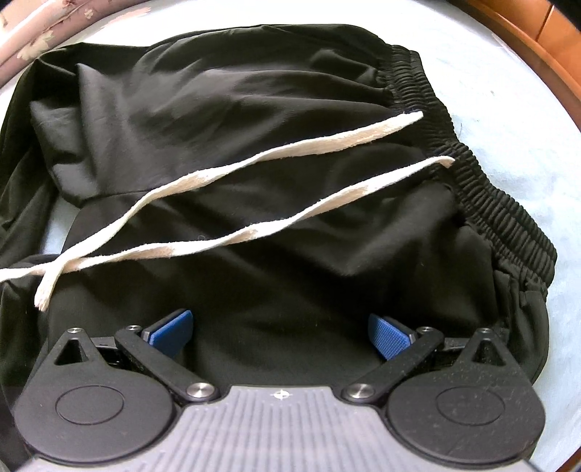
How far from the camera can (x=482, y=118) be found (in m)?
0.209

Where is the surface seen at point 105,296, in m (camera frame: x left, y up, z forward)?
(0.100, -0.026, 0.124)

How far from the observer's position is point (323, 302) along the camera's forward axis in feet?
0.450

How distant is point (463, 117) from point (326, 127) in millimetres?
174

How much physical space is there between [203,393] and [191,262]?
9.3 centimetres

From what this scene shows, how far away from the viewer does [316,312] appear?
0.448ft

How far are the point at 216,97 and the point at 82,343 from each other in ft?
0.566

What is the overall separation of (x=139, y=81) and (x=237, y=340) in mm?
285

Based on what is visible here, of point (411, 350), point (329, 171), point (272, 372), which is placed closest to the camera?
point (411, 350)

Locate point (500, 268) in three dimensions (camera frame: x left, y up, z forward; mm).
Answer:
(-127, -11, 124)

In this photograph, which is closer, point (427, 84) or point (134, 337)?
point (134, 337)

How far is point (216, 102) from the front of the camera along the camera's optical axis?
0.544ft

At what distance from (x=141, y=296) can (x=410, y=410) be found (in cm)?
13.5

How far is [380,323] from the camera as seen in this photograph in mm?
110

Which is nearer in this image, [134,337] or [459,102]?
[134,337]

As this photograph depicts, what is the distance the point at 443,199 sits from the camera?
0.133m

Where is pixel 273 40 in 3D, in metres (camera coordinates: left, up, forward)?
(0.013, 0.212, 0.215)

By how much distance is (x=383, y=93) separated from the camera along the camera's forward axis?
16.9 centimetres

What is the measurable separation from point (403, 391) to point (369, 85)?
215 mm

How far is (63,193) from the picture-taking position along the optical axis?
0.165m

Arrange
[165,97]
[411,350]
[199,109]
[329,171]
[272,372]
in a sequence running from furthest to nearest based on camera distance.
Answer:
[165,97] → [199,109] → [329,171] → [272,372] → [411,350]

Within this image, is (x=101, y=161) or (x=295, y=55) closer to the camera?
(x=101, y=161)

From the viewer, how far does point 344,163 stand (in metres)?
0.147
